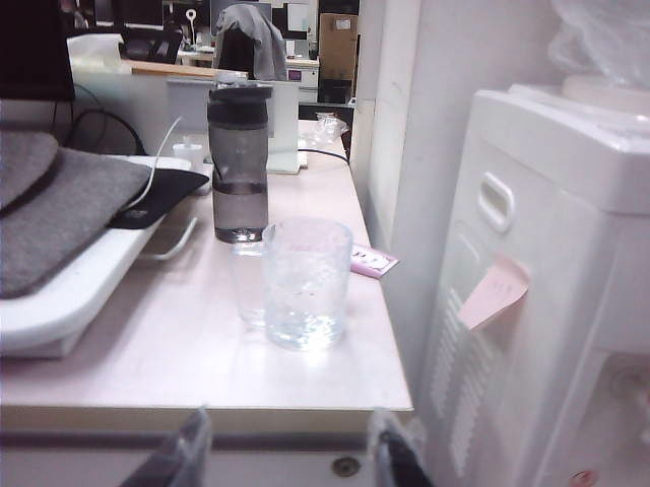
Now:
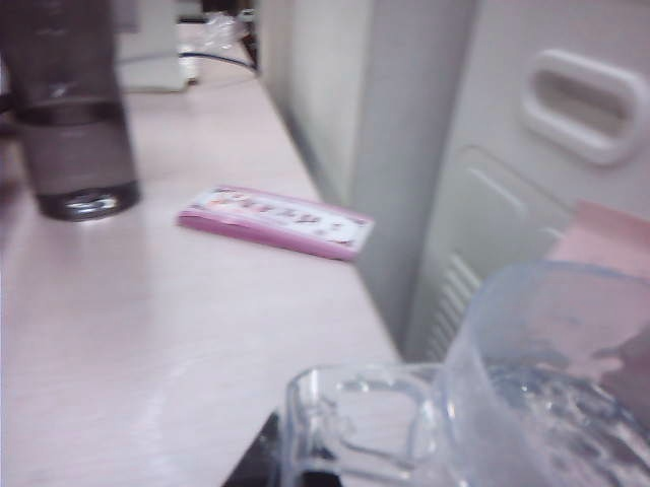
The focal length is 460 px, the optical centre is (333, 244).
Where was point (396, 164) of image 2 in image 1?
[420, 228]
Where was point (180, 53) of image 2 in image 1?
[298, 149]
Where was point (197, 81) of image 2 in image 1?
[306, 167]
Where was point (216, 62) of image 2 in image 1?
[320, 154]
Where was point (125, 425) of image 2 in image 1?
[258, 326]
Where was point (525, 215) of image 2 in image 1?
[478, 260]
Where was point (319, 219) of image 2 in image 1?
[365, 255]
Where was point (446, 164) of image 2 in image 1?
[450, 230]
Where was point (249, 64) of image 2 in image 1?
[343, 155]
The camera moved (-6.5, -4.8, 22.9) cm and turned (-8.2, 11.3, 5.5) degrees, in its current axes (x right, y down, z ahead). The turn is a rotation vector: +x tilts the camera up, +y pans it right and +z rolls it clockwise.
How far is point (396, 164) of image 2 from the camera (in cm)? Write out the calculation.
Same point in image 1: (420, 228)
Lens distortion: small
Without the rotation = (420, 228) rotated by (8.2, -11.3, -5.5) degrees = (324, 158)
Shift in x = 324 - 396 = -72 px
Pixels from centre = 324 - 333 = -9 px
Depth = (focal length * move right - pixels from centre * move ahead) / shift = (460 * (-6.5) - (-9) * 22.9) / (-72) = (-2990 - (-206.1)) / (-72) = -2783.9 / (-72) = 38.7 cm
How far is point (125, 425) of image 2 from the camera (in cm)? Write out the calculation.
Same point in image 1: (258, 326)
Lens distortion: small
Without the rotation = (258, 326) rotated by (8.2, -11.3, -5.5) degrees = (168, 273)
Shift in y = 273 - 425 = -152 px
Pixels from centre = 273 - 244 = 29 px
Depth = (focal length * move down - pixels from centre * move ahead) / shift = (460 * (-4.8) - 29 * 22.9) / (-152) = (-2208 - 664.1) / (-152) = -2872.1 / (-152) = 18.9 cm
